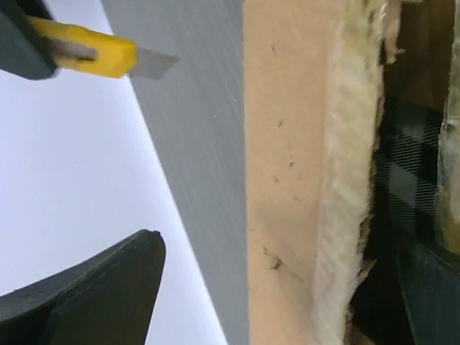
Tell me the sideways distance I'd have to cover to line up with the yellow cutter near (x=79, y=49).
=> 0.092 meters left.
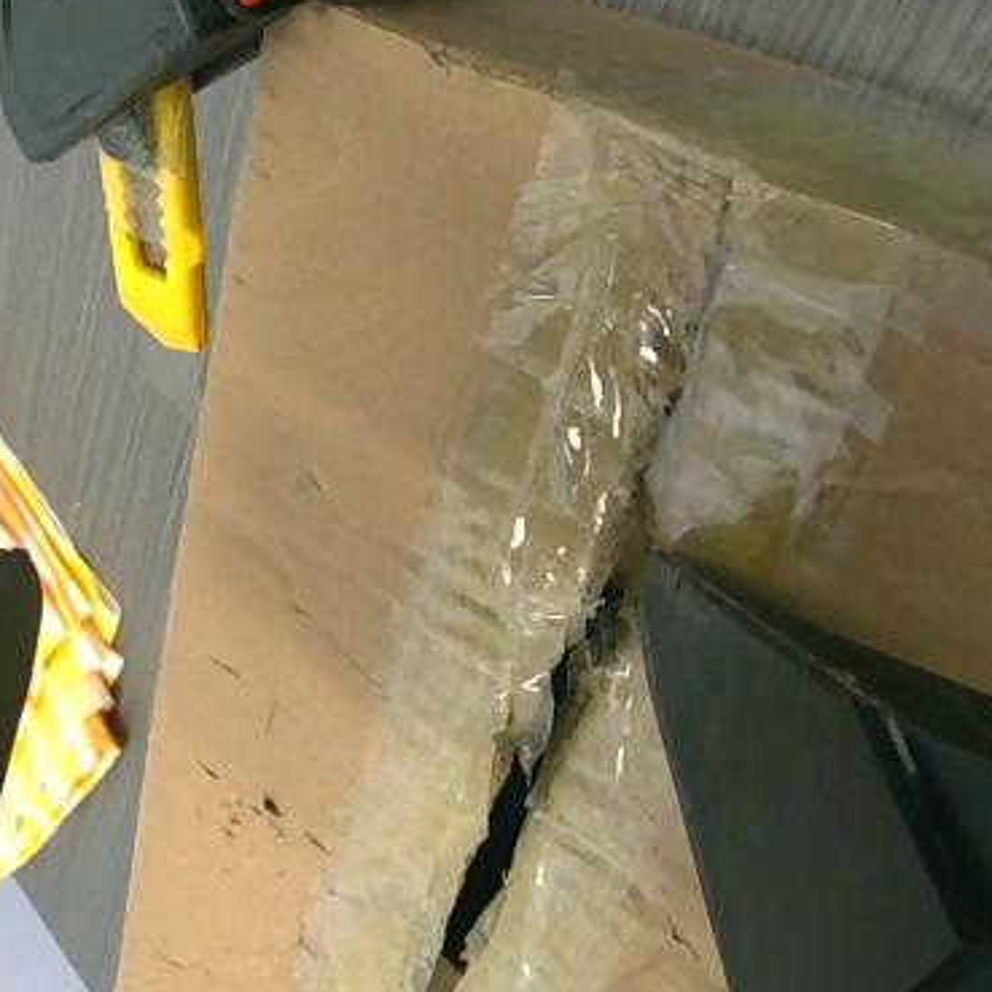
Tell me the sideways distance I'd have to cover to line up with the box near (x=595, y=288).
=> 0.033 meters right.
